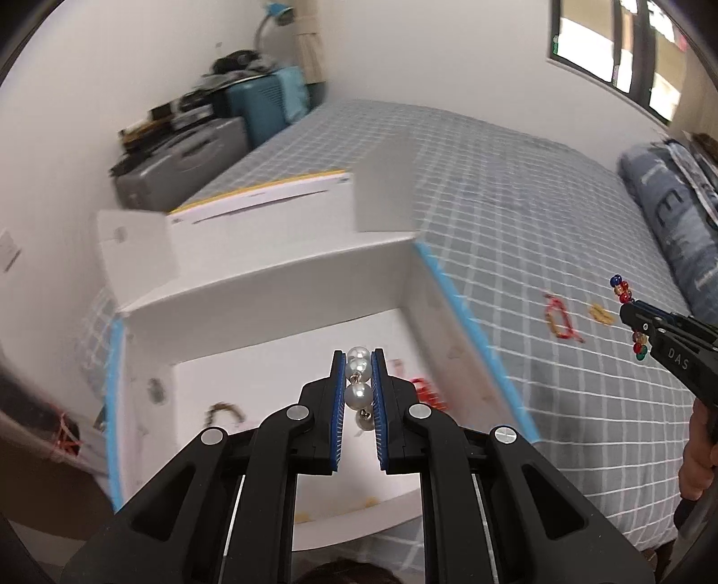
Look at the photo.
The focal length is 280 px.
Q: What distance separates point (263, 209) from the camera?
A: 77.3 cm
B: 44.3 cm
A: B: 44.3 cm
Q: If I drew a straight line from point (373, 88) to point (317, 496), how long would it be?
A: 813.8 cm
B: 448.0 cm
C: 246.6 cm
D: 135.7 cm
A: D: 135.7 cm
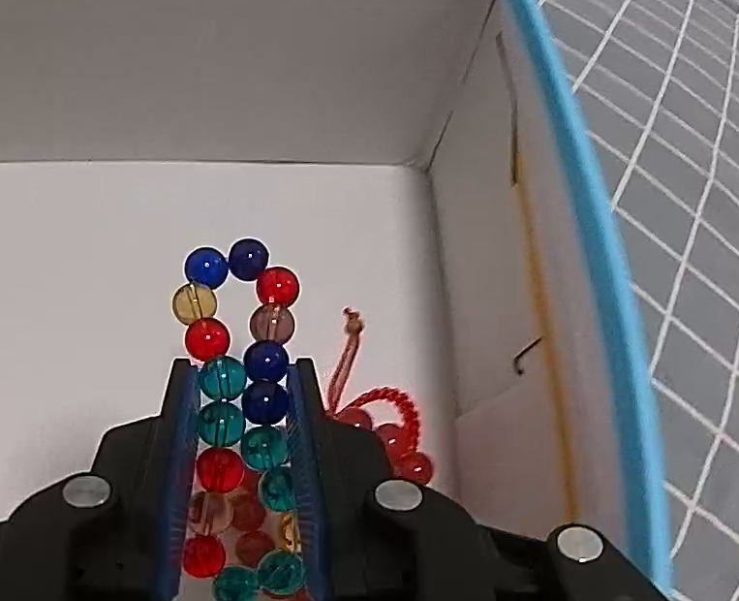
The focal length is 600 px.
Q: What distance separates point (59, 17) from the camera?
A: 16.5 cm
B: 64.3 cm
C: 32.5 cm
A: A: 16.5 cm
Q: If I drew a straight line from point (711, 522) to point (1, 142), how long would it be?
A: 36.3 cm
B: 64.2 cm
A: A: 36.3 cm
